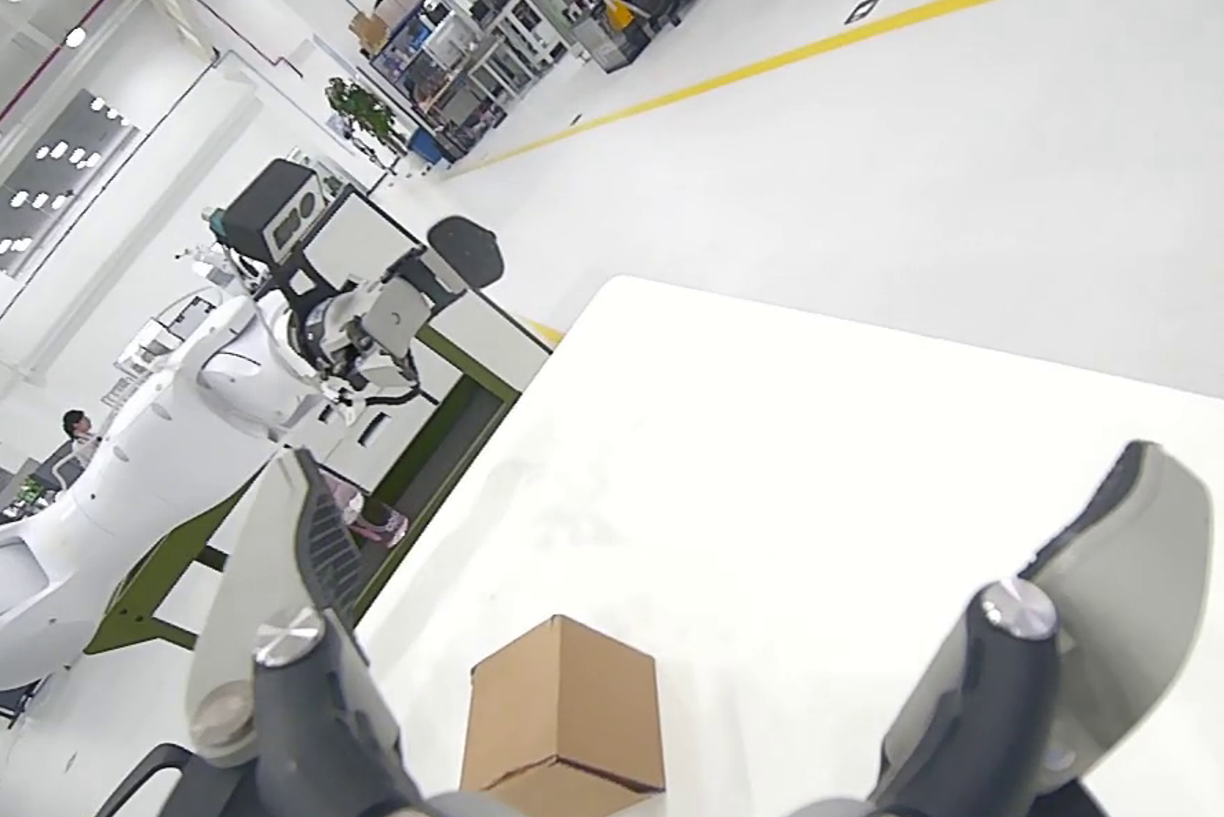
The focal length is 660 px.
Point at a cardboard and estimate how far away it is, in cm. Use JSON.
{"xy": [565, 708], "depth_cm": 33.9}
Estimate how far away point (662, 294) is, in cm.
68.6
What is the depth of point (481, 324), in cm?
163.6
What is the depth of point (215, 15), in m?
4.66
